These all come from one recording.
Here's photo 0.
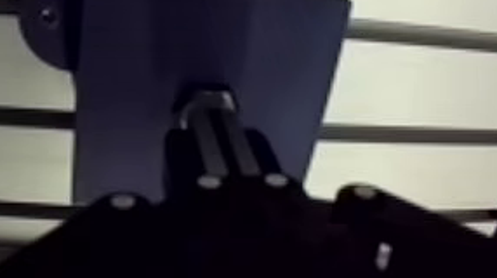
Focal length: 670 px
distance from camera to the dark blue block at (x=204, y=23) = 0.181 meters.
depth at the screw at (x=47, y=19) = 0.233 meters.
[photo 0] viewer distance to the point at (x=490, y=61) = 0.297 meters.
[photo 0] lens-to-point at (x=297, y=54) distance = 0.193 meters.
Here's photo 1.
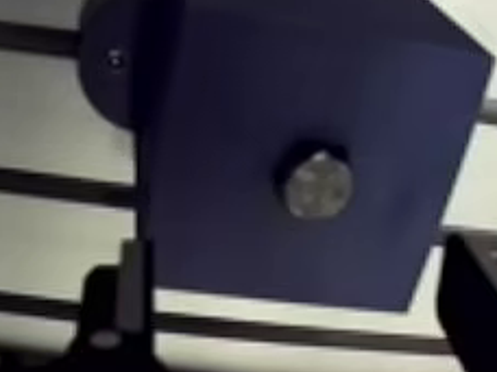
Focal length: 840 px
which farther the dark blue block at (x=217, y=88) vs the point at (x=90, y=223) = The point at (x=90, y=223).
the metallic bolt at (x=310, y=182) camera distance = 0.197 meters.
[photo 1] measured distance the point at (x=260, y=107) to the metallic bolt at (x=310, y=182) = 0.021 meters.
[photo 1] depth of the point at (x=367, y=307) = 0.223 meters.
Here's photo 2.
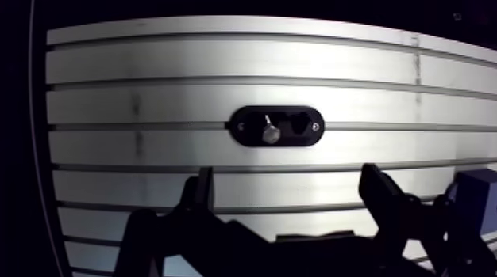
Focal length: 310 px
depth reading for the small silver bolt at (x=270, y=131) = 0.287 meters.
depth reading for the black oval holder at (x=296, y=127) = 0.325 meters.
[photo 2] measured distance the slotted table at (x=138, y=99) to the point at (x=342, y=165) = 0.249 meters.
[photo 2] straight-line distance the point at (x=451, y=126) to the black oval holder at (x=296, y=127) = 0.244 meters.
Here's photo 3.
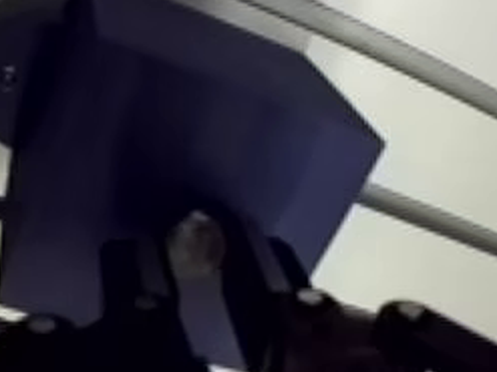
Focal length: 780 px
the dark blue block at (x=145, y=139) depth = 0.172 meters.
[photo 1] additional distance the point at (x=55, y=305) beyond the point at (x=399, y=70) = 0.112 meters.
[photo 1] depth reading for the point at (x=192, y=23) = 0.180 meters.
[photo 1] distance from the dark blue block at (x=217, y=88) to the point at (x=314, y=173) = 0.031 meters.
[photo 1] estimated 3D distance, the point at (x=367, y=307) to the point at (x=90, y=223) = 0.105 meters.
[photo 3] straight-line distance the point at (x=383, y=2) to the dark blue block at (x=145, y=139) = 0.111 meters.
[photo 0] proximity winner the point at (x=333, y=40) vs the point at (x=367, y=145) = The point at (x=333, y=40).
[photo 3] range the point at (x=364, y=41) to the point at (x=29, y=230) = 0.136 meters.
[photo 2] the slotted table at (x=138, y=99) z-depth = 0.324 meters.
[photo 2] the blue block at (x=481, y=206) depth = 0.313 meters.
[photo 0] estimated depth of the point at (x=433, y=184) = 0.331 meters.
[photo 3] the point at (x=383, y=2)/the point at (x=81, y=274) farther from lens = The point at (x=383, y=2).
